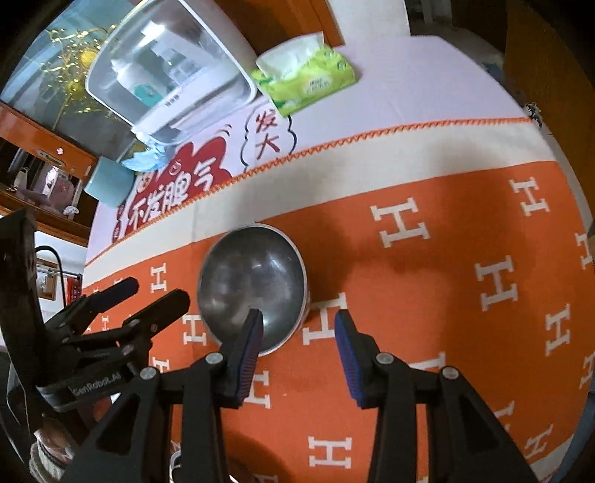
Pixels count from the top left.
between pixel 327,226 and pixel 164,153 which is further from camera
pixel 164,153
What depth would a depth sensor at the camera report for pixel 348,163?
23.7 cm
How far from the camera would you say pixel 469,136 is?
18.6 cm
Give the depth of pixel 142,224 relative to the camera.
37.6 cm
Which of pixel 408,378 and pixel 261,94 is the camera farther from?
pixel 261,94
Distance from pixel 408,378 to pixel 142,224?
48.1 cm
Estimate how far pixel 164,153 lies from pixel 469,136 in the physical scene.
52.2 cm
